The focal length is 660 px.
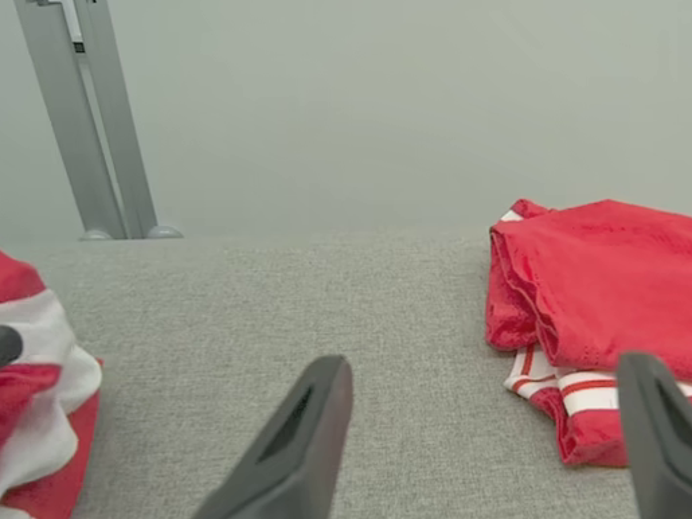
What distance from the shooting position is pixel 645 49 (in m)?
0.694

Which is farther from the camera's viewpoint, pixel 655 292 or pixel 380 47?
pixel 380 47

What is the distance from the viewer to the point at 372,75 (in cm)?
71.4

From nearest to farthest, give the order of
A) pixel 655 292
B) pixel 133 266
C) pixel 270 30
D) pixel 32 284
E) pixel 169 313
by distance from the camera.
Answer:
1. pixel 32 284
2. pixel 655 292
3. pixel 169 313
4. pixel 133 266
5. pixel 270 30

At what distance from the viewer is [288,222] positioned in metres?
0.792

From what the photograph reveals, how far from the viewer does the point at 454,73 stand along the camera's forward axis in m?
0.711

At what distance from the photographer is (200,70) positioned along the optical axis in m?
0.716

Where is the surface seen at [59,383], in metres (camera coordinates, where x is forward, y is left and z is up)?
(0.227, 0.091, -0.041)

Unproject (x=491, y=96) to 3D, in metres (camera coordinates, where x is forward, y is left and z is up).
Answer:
(0.720, -0.158, 0.177)

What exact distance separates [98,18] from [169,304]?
1.439 ft

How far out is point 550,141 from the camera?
742 mm

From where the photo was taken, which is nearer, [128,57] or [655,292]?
[655,292]

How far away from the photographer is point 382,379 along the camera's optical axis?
0.296m

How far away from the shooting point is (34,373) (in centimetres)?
21.4

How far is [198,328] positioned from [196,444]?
0.278 ft

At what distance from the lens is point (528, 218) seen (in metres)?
0.377

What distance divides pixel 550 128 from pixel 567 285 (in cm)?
47.7

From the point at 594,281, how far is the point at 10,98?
64.0 centimetres

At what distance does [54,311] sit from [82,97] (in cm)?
54.7

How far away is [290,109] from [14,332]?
0.559 m

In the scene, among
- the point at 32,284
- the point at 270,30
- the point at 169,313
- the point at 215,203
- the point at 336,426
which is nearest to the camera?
the point at 336,426

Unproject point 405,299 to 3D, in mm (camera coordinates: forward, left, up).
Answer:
(360, -32, -22)

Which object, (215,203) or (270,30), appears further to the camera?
(215,203)
